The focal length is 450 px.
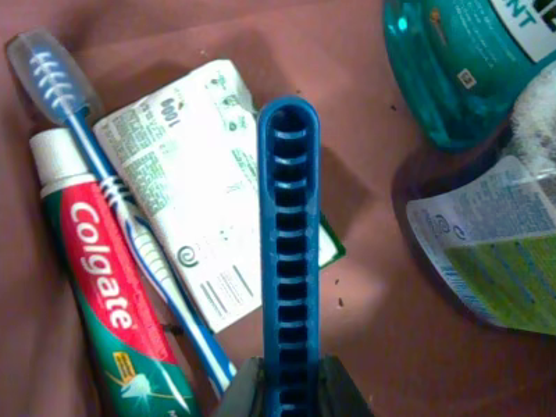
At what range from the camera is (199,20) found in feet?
0.63

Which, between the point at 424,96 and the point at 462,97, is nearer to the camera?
the point at 462,97

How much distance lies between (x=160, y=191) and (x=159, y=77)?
63mm

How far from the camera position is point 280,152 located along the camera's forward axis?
0.08m

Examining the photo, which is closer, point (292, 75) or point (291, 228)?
point (291, 228)

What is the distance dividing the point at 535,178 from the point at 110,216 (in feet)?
0.44

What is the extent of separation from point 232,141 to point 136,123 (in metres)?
0.03

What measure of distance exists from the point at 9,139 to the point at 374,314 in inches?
5.84

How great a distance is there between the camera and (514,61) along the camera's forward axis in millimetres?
130

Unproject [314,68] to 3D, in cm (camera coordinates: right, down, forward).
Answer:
(1.6, -6.1, 19.8)

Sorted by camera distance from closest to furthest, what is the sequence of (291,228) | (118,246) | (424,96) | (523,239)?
1. (291,228)
2. (523,239)
3. (118,246)
4. (424,96)

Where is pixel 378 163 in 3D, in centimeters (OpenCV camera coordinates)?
(4.4, -1.9, 19.4)

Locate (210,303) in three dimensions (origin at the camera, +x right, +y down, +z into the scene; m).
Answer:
(-0.023, 0.032, 0.153)

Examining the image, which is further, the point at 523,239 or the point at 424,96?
the point at 424,96

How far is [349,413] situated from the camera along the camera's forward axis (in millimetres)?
67

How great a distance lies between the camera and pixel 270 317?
0.08m

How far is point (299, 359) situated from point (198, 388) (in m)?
0.10

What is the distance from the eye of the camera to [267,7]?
0.20 m

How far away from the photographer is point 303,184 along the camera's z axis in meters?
0.08

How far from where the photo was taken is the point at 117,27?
0.596 feet

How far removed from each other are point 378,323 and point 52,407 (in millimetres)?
120

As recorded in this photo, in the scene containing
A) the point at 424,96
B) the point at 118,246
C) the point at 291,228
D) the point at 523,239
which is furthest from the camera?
the point at 424,96

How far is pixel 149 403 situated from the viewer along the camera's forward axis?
6.12 inches
